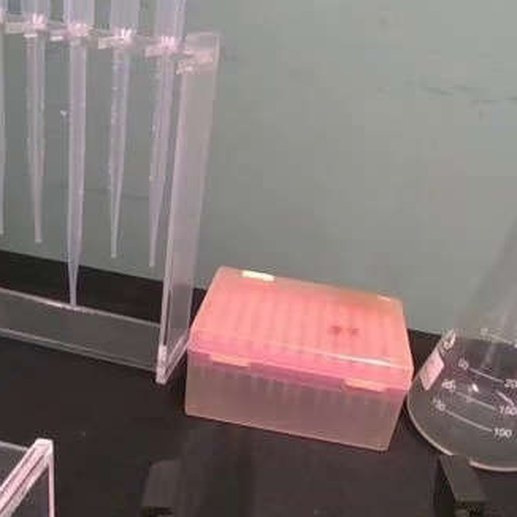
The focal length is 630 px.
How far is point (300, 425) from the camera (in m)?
0.348
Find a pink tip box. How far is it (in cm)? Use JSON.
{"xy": [297, 357], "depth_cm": 33.3}
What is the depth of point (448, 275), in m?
0.772
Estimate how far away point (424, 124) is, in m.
0.696
